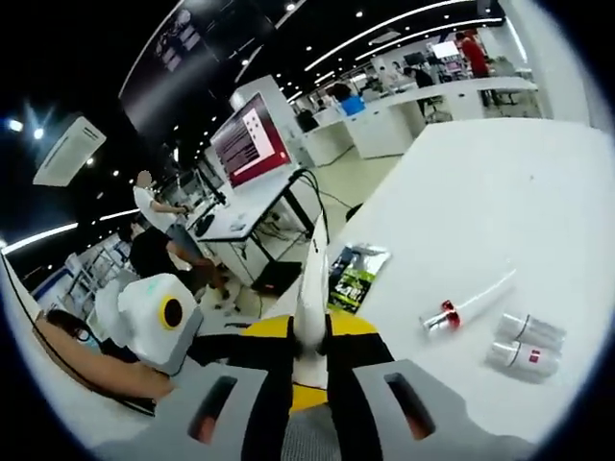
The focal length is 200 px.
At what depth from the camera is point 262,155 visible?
560mm

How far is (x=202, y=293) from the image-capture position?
4.481ft

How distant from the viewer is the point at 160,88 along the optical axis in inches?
79.51

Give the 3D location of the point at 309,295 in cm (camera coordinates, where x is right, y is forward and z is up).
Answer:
(0.0, 9.9, -3.5)

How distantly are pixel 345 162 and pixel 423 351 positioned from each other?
3.521 meters

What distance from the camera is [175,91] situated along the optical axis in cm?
239.8

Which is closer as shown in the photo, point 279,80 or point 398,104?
point 398,104

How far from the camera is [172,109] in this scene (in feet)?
9.250

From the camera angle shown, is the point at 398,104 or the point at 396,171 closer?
the point at 396,171

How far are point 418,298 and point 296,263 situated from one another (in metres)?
1.454

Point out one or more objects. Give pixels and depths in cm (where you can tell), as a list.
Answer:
- red cap (455, 315): 19.4 cm
- tube (309, 288): 10.0 cm
- white table (500, 203)

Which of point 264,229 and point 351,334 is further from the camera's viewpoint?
point 264,229

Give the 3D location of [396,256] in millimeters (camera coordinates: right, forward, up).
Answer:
(169, 368, -59)

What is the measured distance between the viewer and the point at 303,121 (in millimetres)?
3382

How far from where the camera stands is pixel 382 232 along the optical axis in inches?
17.46

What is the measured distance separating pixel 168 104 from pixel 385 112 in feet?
12.227

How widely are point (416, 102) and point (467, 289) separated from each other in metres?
3.558

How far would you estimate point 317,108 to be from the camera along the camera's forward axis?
483.1 cm
